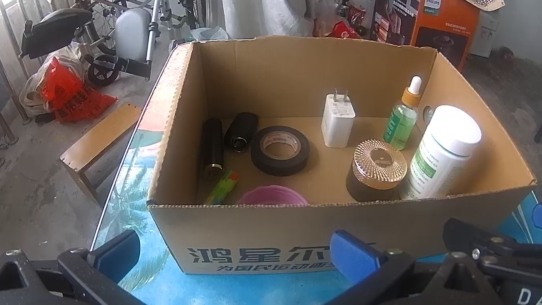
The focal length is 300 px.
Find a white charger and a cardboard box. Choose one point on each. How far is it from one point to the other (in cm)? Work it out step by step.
White charger: pixel (339, 114), depth ≈ 31.6 cm
Cardboard box: pixel (277, 78), depth ≈ 34.8 cm
Gap in the image plane ≈ 8.1 cm
Depth gap = 34.8 − 31.6 = 3.2 cm
Total distance = √(gap in the image plane² + depth gap²) = √(8.1² + 3.2²) = 8.7 cm
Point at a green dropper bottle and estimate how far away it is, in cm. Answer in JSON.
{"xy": [403, 117], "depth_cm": 30.2}
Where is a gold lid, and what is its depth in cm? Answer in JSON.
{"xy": [379, 166], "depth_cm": 26.4}
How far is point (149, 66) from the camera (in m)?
0.921
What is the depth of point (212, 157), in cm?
32.8
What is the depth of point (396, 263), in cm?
8.0
